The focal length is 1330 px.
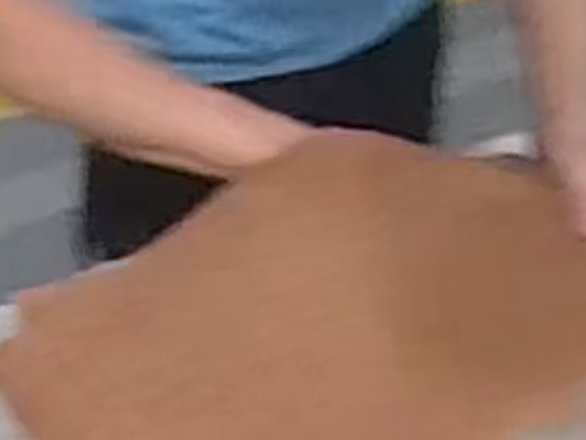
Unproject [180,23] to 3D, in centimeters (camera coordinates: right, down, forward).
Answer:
(-9.3, -16.3, 113.3)

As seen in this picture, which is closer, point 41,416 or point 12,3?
point 41,416

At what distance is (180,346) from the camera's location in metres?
0.791

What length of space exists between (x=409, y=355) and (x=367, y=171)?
0.566 feet

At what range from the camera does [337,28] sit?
46.26 inches

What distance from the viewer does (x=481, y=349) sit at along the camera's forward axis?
34.02 inches

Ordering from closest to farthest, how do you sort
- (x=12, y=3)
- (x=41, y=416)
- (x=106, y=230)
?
(x=41, y=416) < (x=12, y=3) < (x=106, y=230)

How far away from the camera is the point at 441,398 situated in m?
0.835

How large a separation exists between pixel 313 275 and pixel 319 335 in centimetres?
4.9

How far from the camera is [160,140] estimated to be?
3.148 feet

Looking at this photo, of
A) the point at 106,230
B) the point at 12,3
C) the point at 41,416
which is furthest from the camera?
the point at 106,230

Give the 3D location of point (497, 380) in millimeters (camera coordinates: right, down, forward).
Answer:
(133, 104, 857)

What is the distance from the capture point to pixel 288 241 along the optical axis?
0.869 meters

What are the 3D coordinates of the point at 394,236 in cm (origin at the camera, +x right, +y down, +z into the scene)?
(6.8, 1.1, 89.9)

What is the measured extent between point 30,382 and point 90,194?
53.4 centimetres

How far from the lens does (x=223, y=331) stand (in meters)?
0.802

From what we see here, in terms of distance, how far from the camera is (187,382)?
0.782m

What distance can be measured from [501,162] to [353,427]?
28.5cm

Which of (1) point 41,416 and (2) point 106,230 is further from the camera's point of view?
(2) point 106,230

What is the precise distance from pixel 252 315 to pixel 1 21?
293mm

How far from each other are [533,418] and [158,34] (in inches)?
18.98

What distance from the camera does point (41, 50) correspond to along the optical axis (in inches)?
37.45
